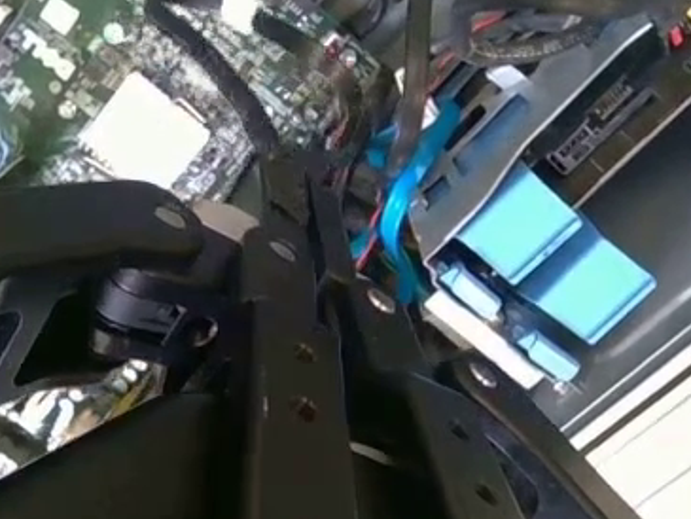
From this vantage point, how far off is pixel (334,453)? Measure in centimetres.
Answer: approx. 8.0 centimetres
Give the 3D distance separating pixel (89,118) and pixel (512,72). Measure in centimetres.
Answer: approx. 18.7 centimetres
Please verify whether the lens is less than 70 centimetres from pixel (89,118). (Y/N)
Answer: Y
